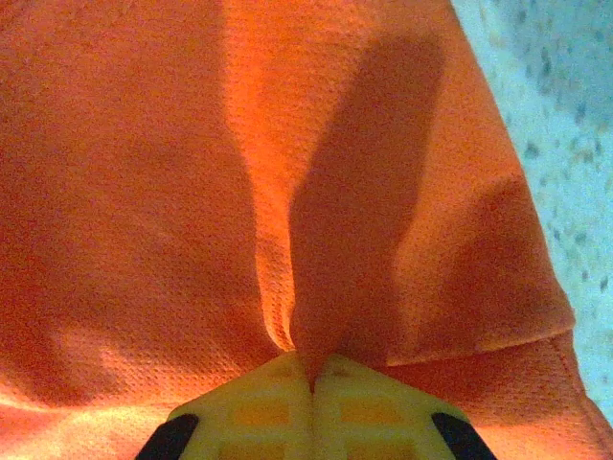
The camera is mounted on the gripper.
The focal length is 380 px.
Work out how far pixel x=281, y=414 is from pixel x=346, y=179. (in metres)
approximately 0.050 m

What's the distance from my viewpoint to pixel x=468, y=158? (in metres)
approximately 0.086 m

I'd like the distance from the camera to pixel x=281, y=414. (in metres)
approximately 0.063 m

How far into the scene is pixel x=176, y=51, counting from the camera? (in metres)
approximately 0.083 m

Camera distance of pixel x=286, y=207? (in metres)
approximately 0.086 m

Tell me the distance from the viewpoint to pixel x=480, y=162. (in metres)
approximately 0.086 m

